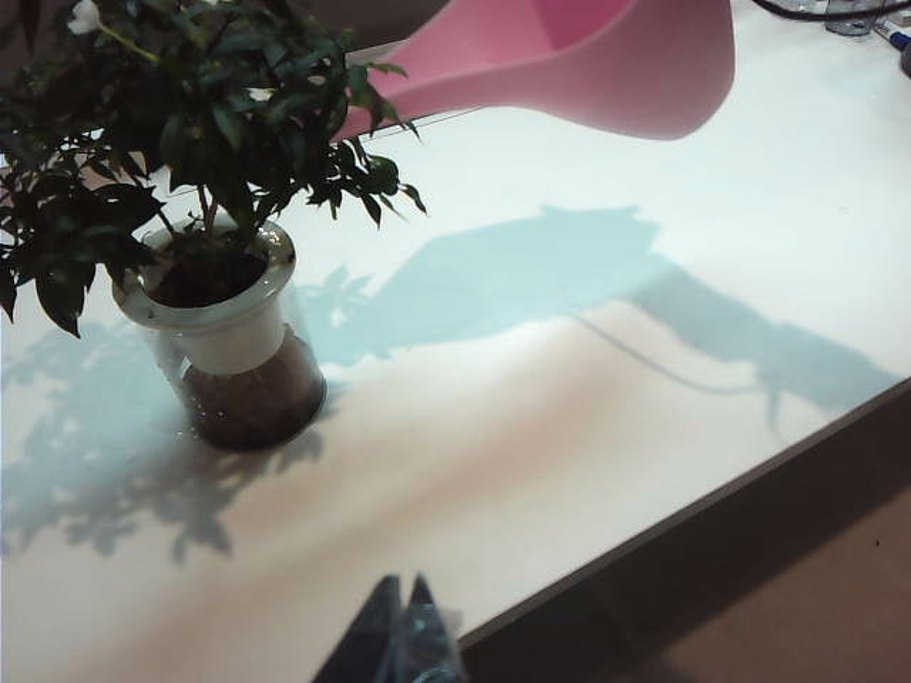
(1) Sideways distance, fingertips to the can at pixel [598, 59]?
[A] left: 8.3 cm
[B] right: 8.3 cm
Solution: B
(2) In this image, is the plant at pixel [229, 343] less than 46 cm from the tips of the fingers?
[A] No
[B] Yes
Solution: B
(3) Looking through the gripper camera, what's the vertical distance between the gripper's aim line and the can at pixel [598, 59]?
[A] down: 4.1 cm
[B] up: 4.1 cm
Solution: B
